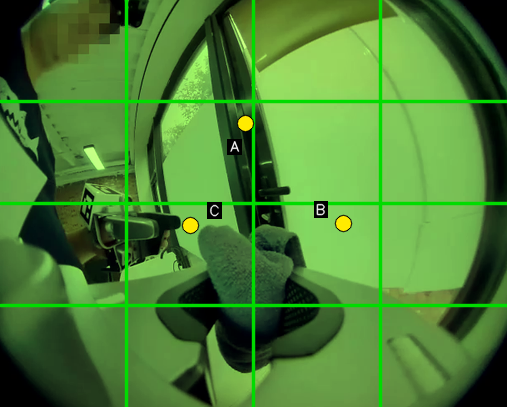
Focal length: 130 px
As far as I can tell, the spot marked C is forty-four inches from the camera.
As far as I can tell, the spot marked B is twelve inches from the camera.
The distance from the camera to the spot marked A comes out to seventeen inches.
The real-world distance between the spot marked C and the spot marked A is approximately forty-one inches.
